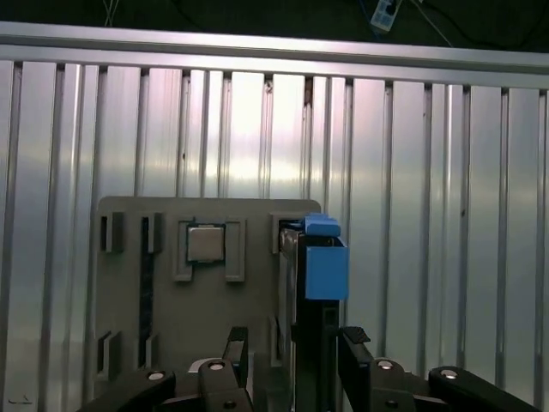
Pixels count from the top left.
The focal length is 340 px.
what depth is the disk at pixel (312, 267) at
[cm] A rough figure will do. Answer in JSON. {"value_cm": 17}
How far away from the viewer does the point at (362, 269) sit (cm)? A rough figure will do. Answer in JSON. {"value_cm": 33}
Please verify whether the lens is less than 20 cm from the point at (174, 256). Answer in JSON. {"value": false}
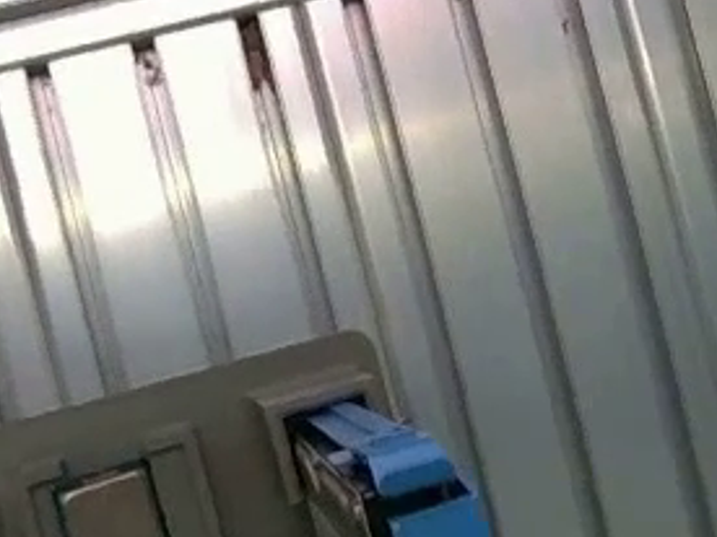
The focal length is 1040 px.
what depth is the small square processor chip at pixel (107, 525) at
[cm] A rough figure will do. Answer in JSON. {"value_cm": 35}
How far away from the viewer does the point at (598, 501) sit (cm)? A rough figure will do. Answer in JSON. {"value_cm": 40}
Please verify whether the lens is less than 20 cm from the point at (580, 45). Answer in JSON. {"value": false}
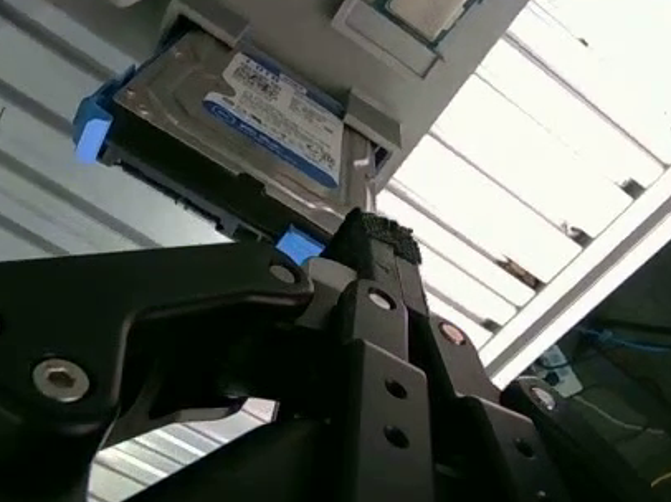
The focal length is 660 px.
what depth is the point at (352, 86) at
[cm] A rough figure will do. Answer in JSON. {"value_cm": 35}
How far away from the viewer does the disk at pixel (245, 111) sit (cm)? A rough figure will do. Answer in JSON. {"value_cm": 26}
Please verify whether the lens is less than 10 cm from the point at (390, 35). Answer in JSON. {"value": false}
